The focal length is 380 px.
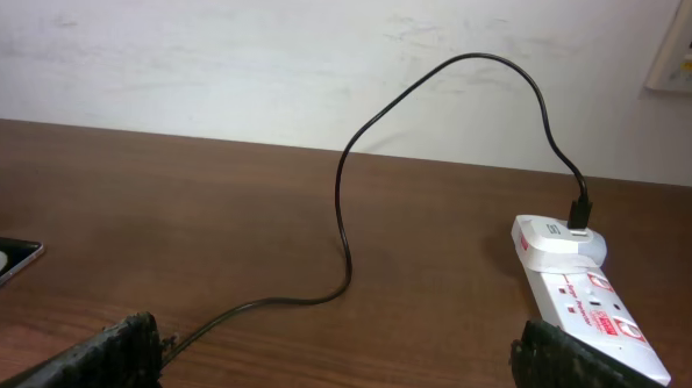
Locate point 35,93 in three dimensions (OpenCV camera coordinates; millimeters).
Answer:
(-553, -179, 660)

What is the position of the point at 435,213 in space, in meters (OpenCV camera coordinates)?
(0.113, 0.024, 0.477)

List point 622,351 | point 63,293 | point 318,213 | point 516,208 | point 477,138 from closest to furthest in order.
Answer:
1. point 622,351
2. point 63,293
3. point 318,213
4. point 516,208
5. point 477,138

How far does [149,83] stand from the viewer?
62.1 cm

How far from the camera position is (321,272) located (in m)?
0.369

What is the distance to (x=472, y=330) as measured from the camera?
1.032 feet

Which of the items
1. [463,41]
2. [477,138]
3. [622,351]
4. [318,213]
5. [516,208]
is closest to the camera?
[622,351]

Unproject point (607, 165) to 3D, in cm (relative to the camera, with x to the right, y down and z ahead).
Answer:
(40.7, -4.4, 58.7)

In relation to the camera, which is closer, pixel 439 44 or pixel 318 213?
pixel 318 213

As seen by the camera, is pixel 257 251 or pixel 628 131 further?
pixel 628 131

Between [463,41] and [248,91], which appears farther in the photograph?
[248,91]

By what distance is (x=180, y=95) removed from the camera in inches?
24.60

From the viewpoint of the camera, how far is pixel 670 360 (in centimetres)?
29.8

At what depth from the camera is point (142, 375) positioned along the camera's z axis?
0.087 m

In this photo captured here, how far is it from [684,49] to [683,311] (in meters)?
0.346

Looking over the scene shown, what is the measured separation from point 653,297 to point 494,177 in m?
0.260

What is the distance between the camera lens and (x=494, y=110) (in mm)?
572

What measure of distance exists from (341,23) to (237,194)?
0.932ft

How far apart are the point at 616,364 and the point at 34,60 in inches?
33.28

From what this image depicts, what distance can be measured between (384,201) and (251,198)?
0.564 ft

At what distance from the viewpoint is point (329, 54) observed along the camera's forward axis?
1.849 ft

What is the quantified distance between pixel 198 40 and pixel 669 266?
679mm

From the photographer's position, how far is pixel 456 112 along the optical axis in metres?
0.580
